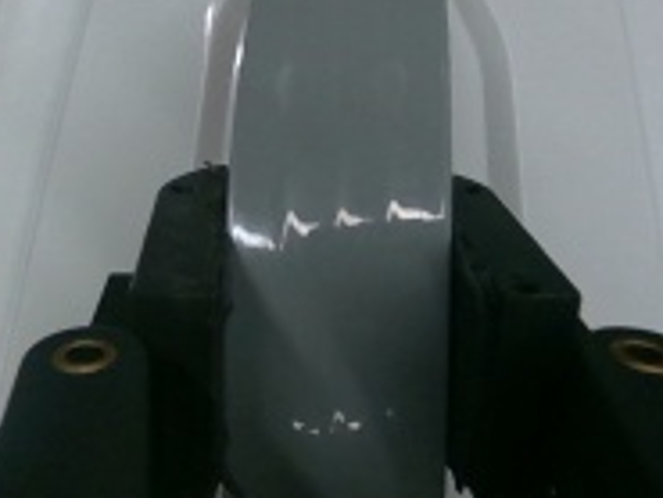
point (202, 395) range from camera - 7.4 centimetres
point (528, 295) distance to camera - 7.4 centimetres
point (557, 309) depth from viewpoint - 7.5 centimetres
